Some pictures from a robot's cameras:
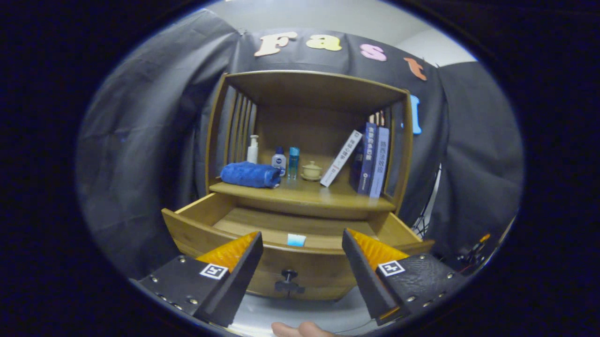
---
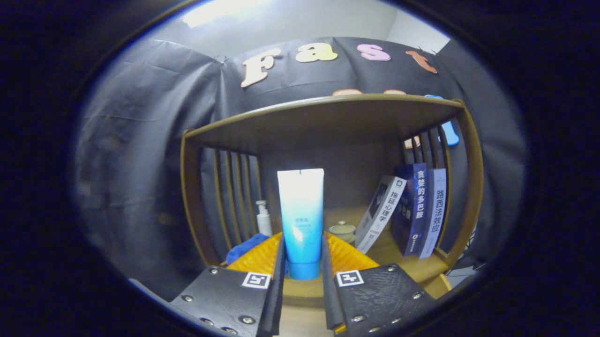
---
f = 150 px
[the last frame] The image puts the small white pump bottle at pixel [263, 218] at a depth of 0.457 m.
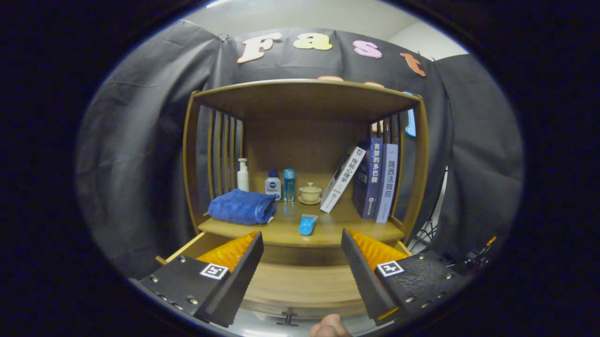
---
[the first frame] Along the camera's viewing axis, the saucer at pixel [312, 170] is 0.592 m out.
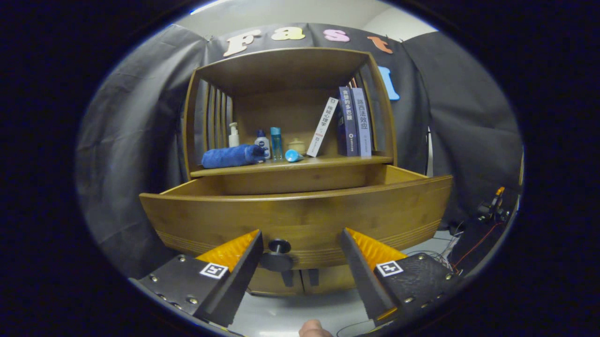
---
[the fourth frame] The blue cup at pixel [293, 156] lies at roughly 0.366 m from the camera.
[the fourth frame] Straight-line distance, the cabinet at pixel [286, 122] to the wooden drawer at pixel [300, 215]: 0.582 m.
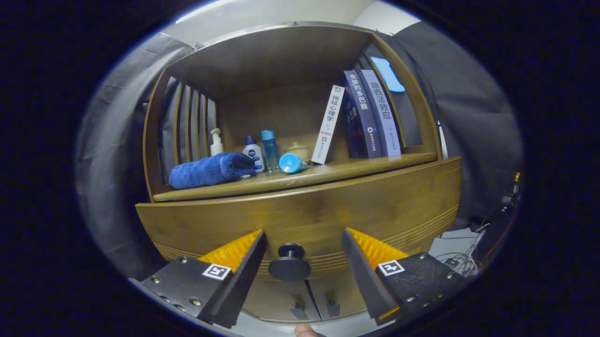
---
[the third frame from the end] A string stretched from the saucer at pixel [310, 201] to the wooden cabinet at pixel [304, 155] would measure 0.217 m.
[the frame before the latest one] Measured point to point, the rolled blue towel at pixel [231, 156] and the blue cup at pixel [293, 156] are 0.164 m apart.
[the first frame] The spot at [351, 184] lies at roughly 0.604 m from the camera.
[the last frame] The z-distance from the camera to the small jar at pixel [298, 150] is 0.418 m.
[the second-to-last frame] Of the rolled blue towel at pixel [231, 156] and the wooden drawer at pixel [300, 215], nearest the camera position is the wooden drawer.
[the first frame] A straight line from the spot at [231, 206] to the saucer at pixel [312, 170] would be 0.332 m long.
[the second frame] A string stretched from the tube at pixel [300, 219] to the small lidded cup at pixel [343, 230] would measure 0.363 m.
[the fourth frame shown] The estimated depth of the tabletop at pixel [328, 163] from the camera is 0.339 m.
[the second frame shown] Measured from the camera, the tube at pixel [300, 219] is 0.107 m away.
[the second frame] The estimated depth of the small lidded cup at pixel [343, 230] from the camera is 0.416 m.
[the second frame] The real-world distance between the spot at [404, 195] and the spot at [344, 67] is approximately 0.722 m.
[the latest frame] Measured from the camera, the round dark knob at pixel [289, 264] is 0.121 m away.
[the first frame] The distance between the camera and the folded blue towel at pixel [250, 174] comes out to 0.414 m.
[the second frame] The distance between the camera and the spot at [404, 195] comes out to 0.317 m.
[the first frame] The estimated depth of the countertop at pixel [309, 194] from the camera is 0.434 m.
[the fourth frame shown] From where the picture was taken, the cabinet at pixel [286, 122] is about 0.641 m away.
